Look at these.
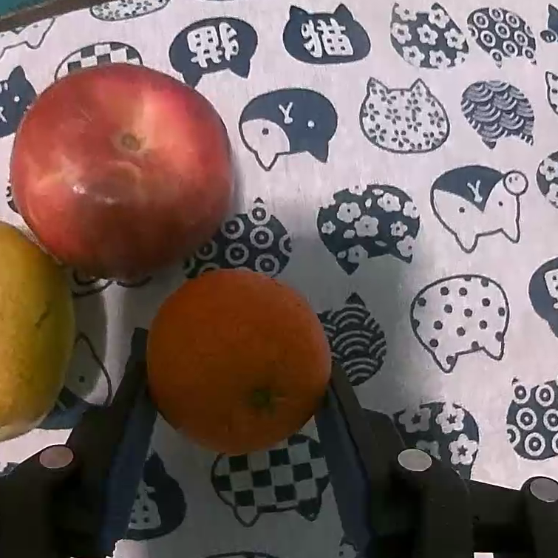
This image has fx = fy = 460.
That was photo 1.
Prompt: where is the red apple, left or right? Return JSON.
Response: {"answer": "left"}

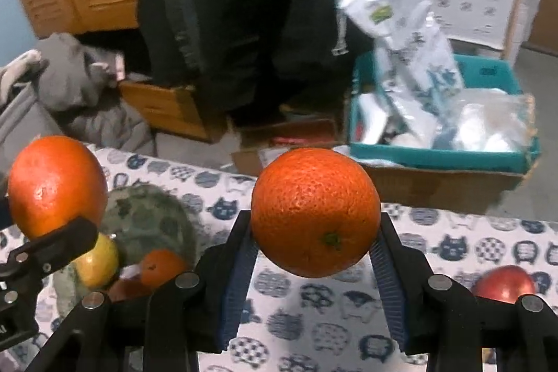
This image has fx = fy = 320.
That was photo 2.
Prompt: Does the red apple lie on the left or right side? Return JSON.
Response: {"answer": "right"}

